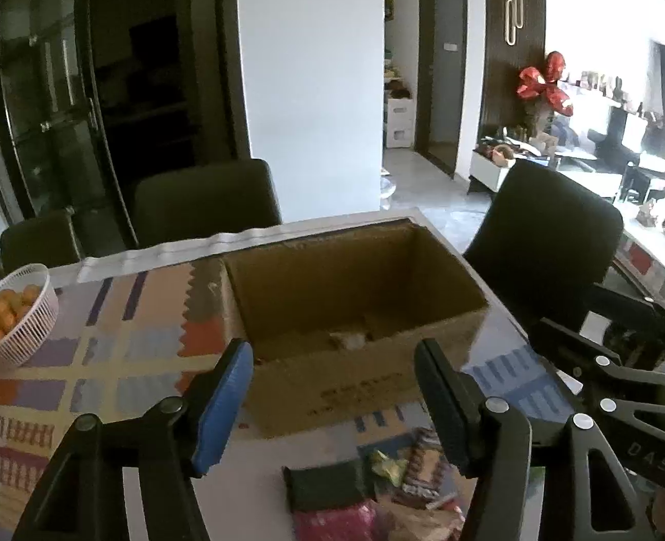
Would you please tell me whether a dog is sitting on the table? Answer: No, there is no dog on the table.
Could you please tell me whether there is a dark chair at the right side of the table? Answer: Yes, there is a dark chair at the right side of the table.
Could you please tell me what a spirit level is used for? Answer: A spirit level is used to check whether a surface is perfectly horizontal or vertical.
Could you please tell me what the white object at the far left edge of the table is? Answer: A white basket
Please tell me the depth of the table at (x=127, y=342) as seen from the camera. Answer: Approximately 0.413 m.
